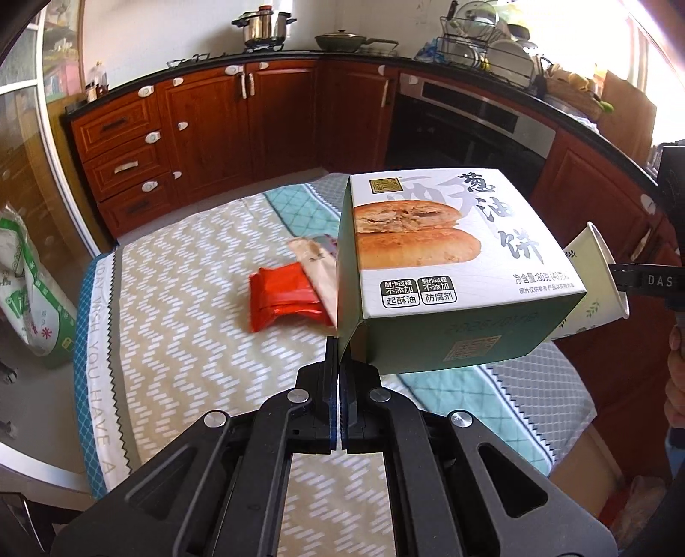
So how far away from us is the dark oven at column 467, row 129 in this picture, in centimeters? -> The depth is 64.5 cm.
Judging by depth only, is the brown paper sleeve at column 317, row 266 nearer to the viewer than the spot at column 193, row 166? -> Yes.
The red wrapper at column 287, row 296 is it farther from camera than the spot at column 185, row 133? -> No.
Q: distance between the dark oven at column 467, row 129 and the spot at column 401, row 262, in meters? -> They're about 0.819 m apart.
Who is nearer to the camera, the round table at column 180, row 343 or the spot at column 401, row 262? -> Closer: the spot at column 401, row 262
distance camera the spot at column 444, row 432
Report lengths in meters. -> Its depth is about 0.063 m.
